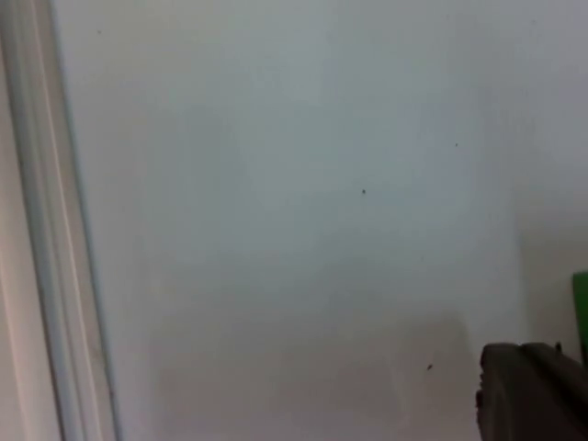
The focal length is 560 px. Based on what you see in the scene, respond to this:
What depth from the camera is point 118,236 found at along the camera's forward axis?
0.12 metres

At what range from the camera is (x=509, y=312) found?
146 millimetres

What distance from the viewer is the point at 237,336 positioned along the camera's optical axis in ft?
0.42

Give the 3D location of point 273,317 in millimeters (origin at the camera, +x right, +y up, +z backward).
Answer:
(-6, -20, -132)

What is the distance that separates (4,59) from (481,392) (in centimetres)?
12.7

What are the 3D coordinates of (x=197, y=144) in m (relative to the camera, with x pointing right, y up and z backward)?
(-0.024, 0.020, -0.132)

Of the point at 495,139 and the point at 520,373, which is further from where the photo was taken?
the point at 495,139

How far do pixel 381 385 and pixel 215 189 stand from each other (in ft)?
0.20

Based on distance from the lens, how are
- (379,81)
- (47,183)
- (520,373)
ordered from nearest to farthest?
(520,373) → (47,183) → (379,81)

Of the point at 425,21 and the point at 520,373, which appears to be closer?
the point at 520,373

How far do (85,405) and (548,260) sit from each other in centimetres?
11.9

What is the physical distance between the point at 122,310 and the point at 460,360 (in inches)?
3.23

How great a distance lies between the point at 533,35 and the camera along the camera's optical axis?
157 millimetres

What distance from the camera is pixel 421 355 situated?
0.14 m

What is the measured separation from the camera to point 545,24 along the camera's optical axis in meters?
0.16

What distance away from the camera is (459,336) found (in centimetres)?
14.2

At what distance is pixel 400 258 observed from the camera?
0.14 metres

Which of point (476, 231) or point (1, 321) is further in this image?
point (476, 231)

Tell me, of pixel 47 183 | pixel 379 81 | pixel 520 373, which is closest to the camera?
pixel 520 373

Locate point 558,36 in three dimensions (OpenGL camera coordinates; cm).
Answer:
(7.3, 5.4, -15.9)

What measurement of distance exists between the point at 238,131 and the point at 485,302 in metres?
0.08

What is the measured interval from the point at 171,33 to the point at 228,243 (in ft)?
0.17

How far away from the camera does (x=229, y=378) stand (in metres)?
0.13
